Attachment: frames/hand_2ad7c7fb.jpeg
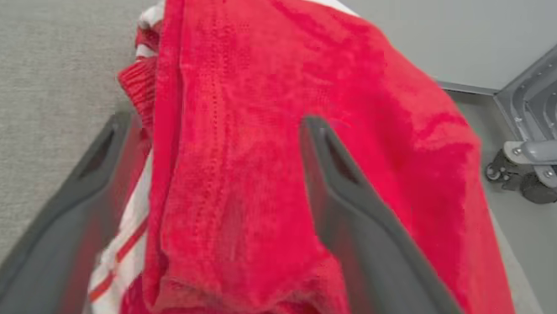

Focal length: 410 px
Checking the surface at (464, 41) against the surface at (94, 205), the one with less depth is the surface at (94, 205).
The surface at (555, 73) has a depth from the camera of 34 inches.
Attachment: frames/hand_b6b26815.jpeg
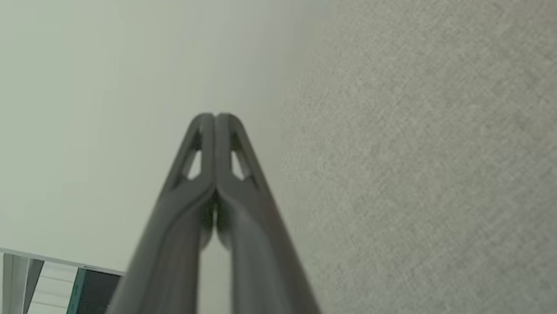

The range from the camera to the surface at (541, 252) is 7 inches.
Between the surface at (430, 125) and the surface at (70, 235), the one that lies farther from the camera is the surface at (70, 235).
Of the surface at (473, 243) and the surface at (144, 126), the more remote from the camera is the surface at (144, 126).
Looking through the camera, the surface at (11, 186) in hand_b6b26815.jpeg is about 37 inches away.
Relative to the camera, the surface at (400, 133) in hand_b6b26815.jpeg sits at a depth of 10 inches.
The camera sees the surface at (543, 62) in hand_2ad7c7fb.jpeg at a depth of 34 inches.
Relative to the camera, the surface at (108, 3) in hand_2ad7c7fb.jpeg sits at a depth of 10 inches.
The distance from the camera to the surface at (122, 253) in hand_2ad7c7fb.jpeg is 6 inches.
